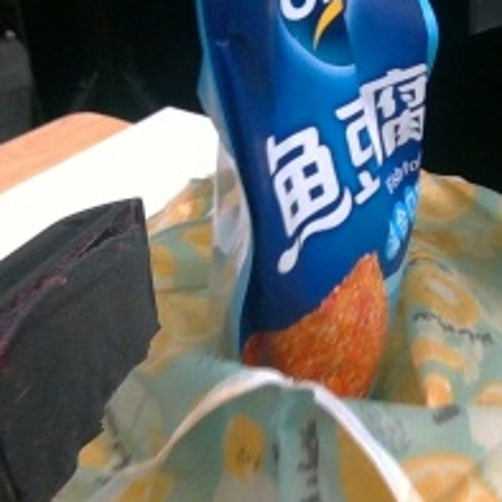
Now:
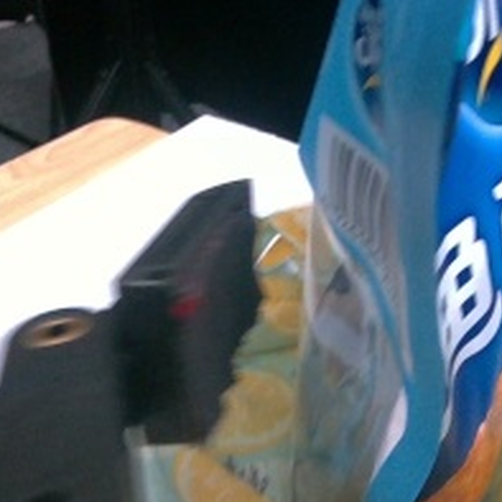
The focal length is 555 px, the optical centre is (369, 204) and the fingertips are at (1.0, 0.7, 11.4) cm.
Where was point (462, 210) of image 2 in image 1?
[303, 121]
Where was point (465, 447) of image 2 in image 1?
[315, 295]
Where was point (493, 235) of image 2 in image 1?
[337, 145]
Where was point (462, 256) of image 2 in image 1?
[307, 154]
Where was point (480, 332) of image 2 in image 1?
[329, 214]
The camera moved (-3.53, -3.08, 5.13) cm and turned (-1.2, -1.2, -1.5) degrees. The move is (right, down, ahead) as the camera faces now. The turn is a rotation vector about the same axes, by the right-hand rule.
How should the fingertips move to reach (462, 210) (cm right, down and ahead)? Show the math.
Match in image 1: (303, 121)
Lens distortion: small
Corrected for the turn = (303, 121) rotated by (1.2, 1.2, 1.5) degrees = (317, 108)
Disparity in x = 317 - 462 = -145 px
Pixels from centre = 317 - 369 = -52 px
Depth = (focal length * move right - pixels from centre * move ahead) / disparity = (555 * (-3.53) - (-52) * 5.13) / (-145) = (-1959.15 - (-266.76)) / (-145) = -1692.39 / (-145) = 11.7 cm
Right of the camera = (x - centre x) * depth / focal length = (462 - 369) * 11.7 / 555 = 2.0 cm
Down from the camera = (y - centre y) * depth / focal length = (210 - 204) * 11.7 / 555 = 0.1 cm
From the fingertips = (right, down, depth) - fingertips = (2.0, 0.1, 11.7) - (1.0, 0.7, 11.4) = (1.0, -0.6, 0.3) cm
Would closing now pinch that exact spot? maybe
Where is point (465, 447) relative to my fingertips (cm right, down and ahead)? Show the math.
Match in image 1: (315, 295)
Lens distortion: small
Corrected for the turn = (315, 295) rotated by (1.2, 1.2, 1.5) degrees = (325, 282)
Disparity in y = 282 - 447 = -165 px
Pixels from centre = 282 - 204 = 78 px
Depth = (focal length * move down - pixels from centre * move ahead) / disparity = (555 * (-3.08) - 78 * 5.13) / (-165) = (-1709.4 - 400.14) / (-165) = -2109.54 / (-165) = 12.8 cm
Right of the camera = (x - centre x) * depth / focal length = (465 - 369) * 12.8 / 555 = 2.2 cm
Down from the camera = (y - centre y) * depth / focal length = (447 - 204) * 12.8 / 555 = 5.6 cm
From the fingertips = (right, down, depth) - fingertips = (2.2, 5.6, 12.8) - (1.0, 0.7, 11.4) = (1.2, 4.9, 1.4) cm
Would closing now pinch that exact spot? no
